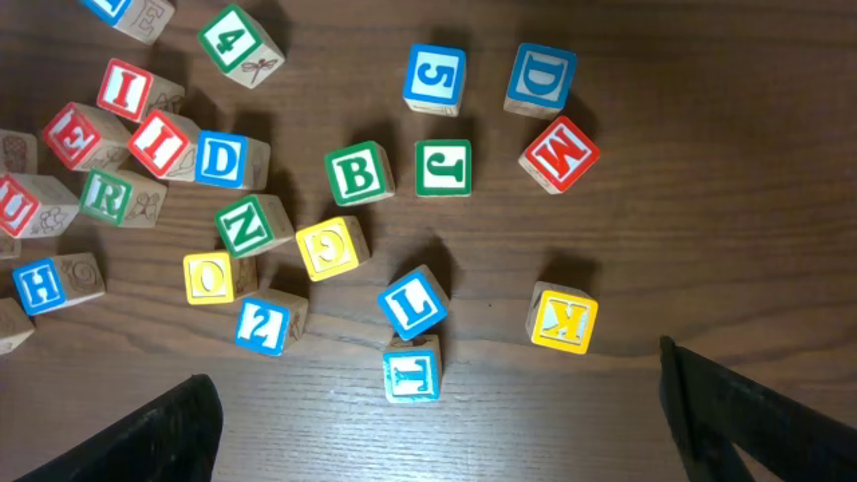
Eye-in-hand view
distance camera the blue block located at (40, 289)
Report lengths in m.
~0.267 metres.
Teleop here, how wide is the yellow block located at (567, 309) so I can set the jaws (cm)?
~3.0 centimetres.
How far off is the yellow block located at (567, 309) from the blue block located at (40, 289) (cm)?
~31.7 centimetres.
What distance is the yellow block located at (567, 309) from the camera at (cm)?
~23.2 centimetres.
